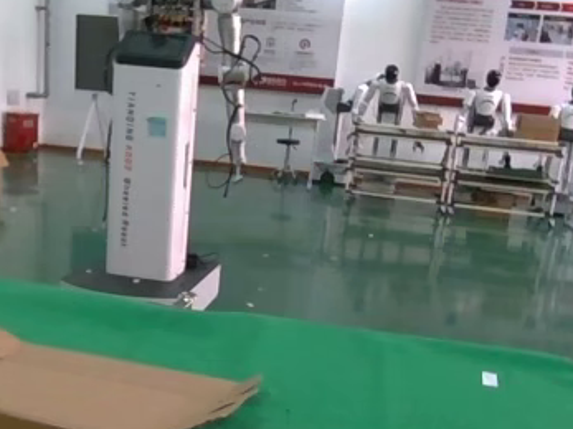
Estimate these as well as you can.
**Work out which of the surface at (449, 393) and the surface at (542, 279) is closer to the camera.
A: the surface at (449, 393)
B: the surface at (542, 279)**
A

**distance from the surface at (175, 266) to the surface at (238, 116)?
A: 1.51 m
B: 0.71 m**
B

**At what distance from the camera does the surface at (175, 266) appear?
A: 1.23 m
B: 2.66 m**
B

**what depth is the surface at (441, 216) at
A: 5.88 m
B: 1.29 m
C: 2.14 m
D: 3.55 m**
A

